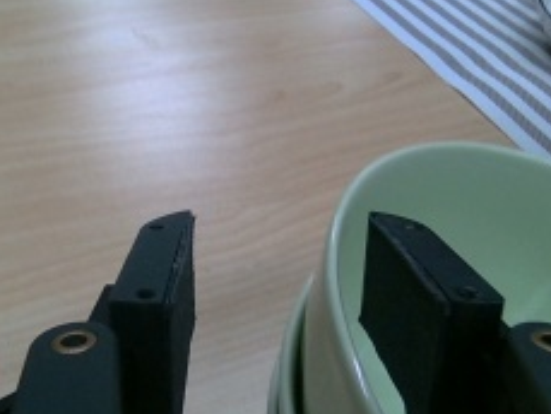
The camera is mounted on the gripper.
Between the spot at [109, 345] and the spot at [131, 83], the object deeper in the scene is the spot at [131, 83].
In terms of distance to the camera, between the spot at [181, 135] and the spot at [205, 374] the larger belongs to the spot at [181, 135].
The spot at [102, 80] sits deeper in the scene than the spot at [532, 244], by 7.3 inches.
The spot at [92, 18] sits 15.6 inches from the camera.
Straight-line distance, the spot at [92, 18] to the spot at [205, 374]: 12.1 inches.
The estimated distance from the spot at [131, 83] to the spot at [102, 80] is 0.7 inches.
